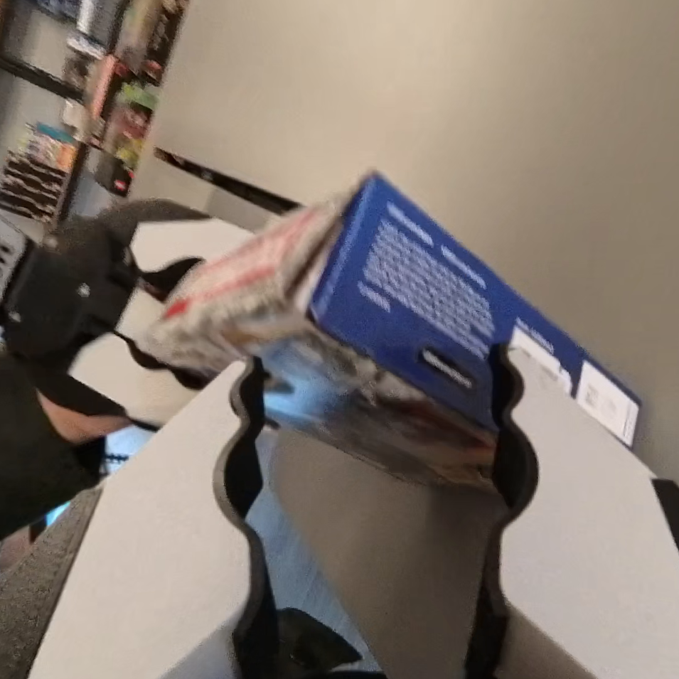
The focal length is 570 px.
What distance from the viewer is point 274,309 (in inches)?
5.57

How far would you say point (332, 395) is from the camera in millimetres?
177

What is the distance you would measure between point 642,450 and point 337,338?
14.1 centimetres

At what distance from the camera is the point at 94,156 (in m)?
2.156

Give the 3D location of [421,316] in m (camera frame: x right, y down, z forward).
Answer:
(0.022, -0.005, 0.147)

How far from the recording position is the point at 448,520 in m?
0.275

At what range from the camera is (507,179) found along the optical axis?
31.0cm

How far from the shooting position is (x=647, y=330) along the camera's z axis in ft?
0.714

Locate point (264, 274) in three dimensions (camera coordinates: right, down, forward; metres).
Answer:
(-0.018, -0.015, 0.152)

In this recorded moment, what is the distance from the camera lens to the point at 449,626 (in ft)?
0.832

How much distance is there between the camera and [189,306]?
0.652ft

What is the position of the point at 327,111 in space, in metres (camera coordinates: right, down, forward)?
(-0.008, -0.231, 0.630)

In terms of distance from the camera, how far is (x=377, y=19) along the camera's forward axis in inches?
23.19
